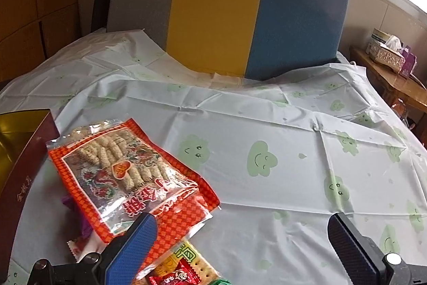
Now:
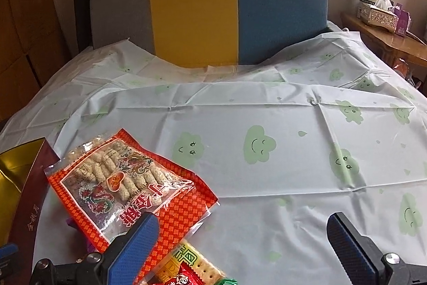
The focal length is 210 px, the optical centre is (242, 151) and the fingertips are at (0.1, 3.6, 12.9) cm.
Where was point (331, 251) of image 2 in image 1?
[317, 265]
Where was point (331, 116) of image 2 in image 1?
[330, 144]
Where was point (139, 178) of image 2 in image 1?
[146, 170]
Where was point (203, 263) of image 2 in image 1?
[201, 262]
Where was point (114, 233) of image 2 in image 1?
[116, 221]
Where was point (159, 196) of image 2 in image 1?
[164, 192]
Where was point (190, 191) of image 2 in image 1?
[194, 192]
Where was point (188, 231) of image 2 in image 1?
[189, 230]
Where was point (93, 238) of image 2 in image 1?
[94, 222]
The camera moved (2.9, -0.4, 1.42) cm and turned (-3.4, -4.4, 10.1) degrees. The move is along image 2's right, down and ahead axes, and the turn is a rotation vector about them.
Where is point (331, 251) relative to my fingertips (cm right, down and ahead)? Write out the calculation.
In image 1: (317, 265)
Lens distortion: too large to triangulate
Depth ≈ 19.1 cm
Right of the camera ≈ 9.5 cm
Down from the camera ≈ 10.6 cm
From the fingertips = (right, down, depth) − fingertips = (9.5, 10.6, 19.1) − (0.1, 3.6, 12.9) = (9.4, 7.0, 6.2) cm
Between the fingers? no
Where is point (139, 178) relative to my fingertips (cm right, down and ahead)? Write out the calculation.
In image 1: (146, 170)
Lens distortion: too large to triangulate
Depth ≈ 22.0 cm
Right of the camera ≈ -11.8 cm
Down from the camera ≈ 3.0 cm
From the fingertips = (right, down, depth) − fingertips = (-11.8, 3.0, 22.0) − (0.1, 3.6, 12.9) = (-11.9, -0.6, 9.1) cm
Between the fingers? no
